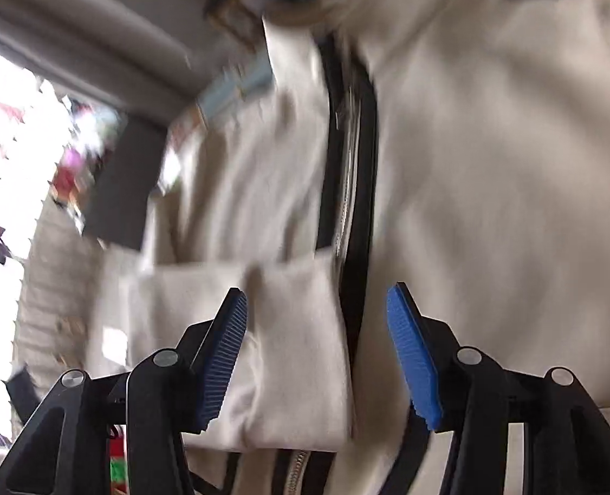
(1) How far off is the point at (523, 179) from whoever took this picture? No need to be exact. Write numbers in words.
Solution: thirteen centimetres
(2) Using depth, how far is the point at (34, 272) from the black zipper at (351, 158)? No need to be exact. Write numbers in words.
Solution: two hundred fifty-four centimetres
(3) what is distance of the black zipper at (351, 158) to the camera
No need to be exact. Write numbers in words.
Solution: twenty-one centimetres
